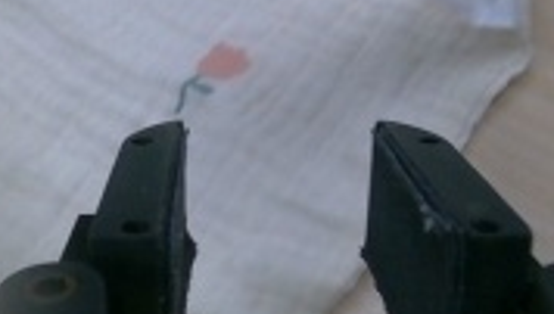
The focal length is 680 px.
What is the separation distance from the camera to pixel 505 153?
17.6 centimetres

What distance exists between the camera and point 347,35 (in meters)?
0.196

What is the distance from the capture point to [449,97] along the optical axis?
184 mm

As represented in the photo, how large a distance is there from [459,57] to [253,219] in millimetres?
73

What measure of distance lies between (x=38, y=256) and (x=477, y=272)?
0.128m

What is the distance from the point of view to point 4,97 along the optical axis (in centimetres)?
19.6

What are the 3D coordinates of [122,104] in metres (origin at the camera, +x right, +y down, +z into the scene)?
(-0.045, -0.015, 0.191)

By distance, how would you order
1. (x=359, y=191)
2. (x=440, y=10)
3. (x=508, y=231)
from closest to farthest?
1. (x=508, y=231)
2. (x=359, y=191)
3. (x=440, y=10)

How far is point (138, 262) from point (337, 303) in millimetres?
95

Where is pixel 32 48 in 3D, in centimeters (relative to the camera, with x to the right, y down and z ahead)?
(-7.6, -3.4, 20.4)

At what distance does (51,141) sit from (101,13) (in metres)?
0.046

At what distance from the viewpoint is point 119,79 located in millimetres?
195

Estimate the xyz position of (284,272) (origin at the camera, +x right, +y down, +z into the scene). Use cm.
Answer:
(0.1, 2.8, 16.5)

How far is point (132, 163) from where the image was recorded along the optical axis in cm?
9.1

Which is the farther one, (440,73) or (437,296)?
(440,73)

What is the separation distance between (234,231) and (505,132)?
74 mm

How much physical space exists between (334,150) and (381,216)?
0.082m

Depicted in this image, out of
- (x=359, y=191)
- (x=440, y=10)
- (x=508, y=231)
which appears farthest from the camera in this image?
(x=440, y=10)

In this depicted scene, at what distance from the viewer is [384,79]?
0.618 feet

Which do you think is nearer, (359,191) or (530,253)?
(530,253)

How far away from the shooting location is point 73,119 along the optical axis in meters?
0.190

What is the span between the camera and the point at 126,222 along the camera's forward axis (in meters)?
0.076
